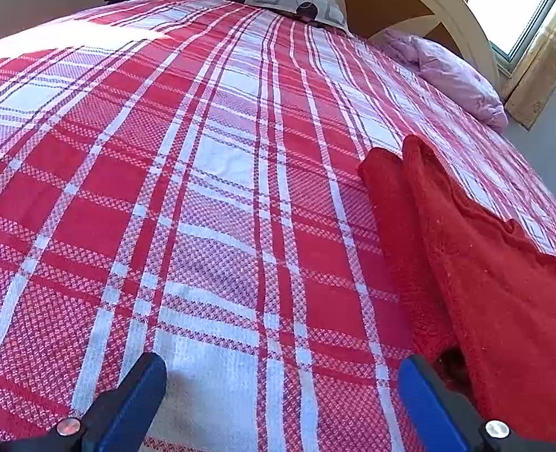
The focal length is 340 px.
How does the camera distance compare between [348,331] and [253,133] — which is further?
[253,133]

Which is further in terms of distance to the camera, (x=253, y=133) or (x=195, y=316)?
(x=253, y=133)

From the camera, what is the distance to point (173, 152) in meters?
0.21

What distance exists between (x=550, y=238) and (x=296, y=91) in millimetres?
488

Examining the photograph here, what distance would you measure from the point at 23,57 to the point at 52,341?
312mm

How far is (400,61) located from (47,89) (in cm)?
131.5

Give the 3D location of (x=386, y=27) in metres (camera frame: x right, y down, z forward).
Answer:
(0.517, -0.982, 1.392)

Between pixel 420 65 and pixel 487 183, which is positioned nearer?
pixel 487 183

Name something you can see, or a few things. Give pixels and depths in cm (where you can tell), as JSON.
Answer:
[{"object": "red-and-white plaid bed", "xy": [166, 193], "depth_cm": 17.8}, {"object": "red fleece garment", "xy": [509, 282]}, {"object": "pink pillow", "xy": [448, 71], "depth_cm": 109.5}]

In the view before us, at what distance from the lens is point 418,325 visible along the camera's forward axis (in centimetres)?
15.5

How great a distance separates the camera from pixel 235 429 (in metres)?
0.10

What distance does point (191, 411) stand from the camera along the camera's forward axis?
10.1 cm

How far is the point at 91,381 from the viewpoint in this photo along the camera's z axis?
0.305ft

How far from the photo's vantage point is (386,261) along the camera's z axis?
20.7cm

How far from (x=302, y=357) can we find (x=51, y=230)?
126 mm

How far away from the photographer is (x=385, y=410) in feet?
0.42

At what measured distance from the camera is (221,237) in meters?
0.17

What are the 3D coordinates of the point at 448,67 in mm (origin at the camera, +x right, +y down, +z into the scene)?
(651, -632, 1099)
